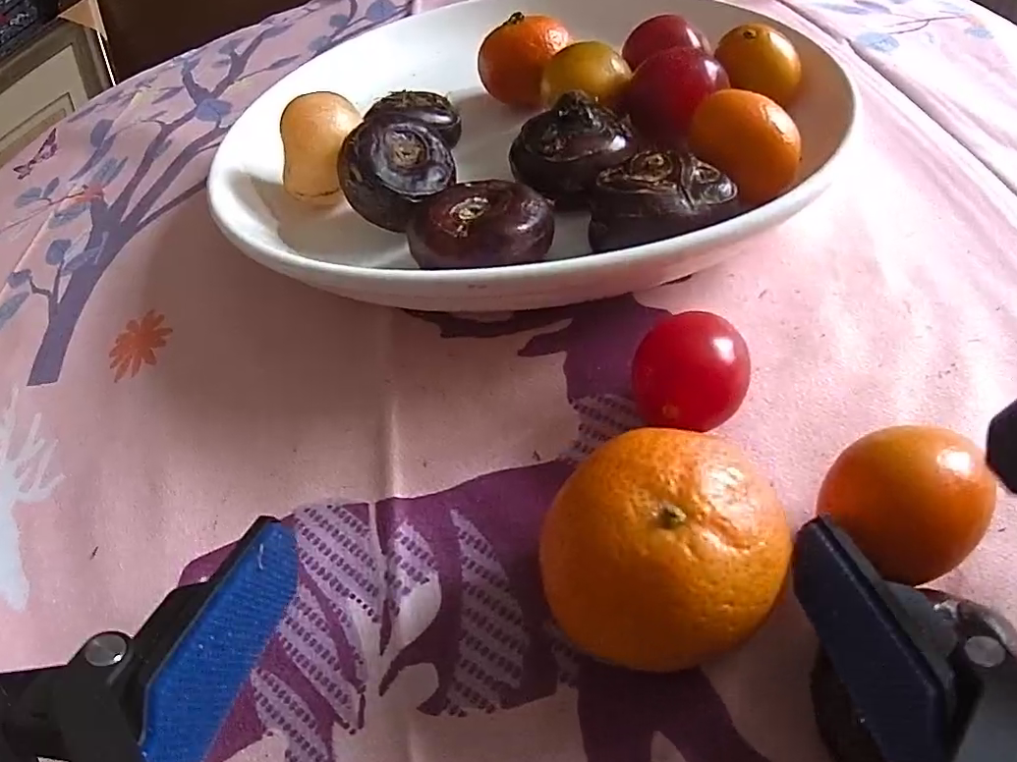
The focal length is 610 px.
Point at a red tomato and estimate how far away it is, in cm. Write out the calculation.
Position in the image: (689, 362)
Edge pixels: (632, 370), (750, 370)
Size in pixels = 750 - 632 = 118 px
Physical size ≈ 2.8 cm
Depth = focal length * physical size / size in pixels = 610 * 2.8 / 118 = 14.5 cm
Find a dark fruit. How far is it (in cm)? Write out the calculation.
Position in the image: (487, 221)
Edge pixels: (408, 228), (553, 218)
Size in pixels = sqrt((553 - 408)^2 + (228 - 218)^2) = 145 px
Physical size ≈ 4.1 cm
Depth = focal length * physical size / size in pixels = 610 * 4.1 / 145 = 17.2 cm
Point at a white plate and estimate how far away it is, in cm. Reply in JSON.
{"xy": [591, 13], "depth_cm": 29.4}
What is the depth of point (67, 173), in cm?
34.2
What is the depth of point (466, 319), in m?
0.181
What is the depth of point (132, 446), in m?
0.164
